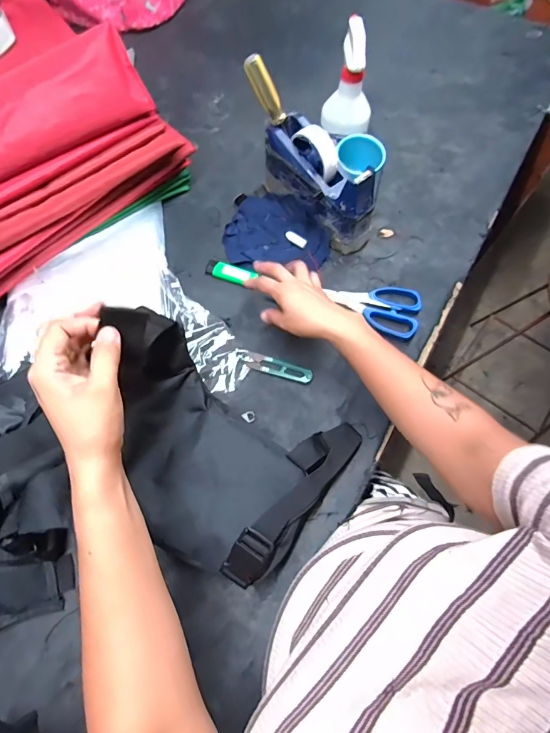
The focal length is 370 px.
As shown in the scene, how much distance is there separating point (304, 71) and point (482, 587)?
1.01m

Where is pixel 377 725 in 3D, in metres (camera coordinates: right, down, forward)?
(0.054, 0.188, 0.194)

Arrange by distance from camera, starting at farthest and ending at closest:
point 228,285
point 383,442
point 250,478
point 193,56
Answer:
point 193,56 > point 228,285 > point 383,442 > point 250,478

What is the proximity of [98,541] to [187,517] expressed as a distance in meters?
0.12

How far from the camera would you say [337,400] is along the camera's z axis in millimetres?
493

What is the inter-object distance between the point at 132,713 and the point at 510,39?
132.6cm

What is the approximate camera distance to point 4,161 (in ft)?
1.53

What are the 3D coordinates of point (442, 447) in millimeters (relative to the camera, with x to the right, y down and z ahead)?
(171, 82, 379)

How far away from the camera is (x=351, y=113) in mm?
583

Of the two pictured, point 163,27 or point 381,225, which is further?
point 163,27

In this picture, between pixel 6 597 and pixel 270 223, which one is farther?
pixel 270 223

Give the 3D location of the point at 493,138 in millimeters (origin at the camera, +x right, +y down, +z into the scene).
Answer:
(417, -435, 709)

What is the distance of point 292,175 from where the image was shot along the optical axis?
563mm

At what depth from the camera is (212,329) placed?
0.53m

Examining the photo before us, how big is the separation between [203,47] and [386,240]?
2.117 feet

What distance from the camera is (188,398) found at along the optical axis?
433mm

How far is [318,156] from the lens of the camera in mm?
534

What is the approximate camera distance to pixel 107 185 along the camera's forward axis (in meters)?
0.55

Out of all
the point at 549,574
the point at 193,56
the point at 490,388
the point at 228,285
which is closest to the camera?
the point at 549,574

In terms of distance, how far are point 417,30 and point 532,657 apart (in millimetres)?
1125

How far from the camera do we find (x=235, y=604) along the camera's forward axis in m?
0.40

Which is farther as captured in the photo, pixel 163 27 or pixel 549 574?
pixel 163 27

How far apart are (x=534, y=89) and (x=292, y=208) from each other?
0.61 m
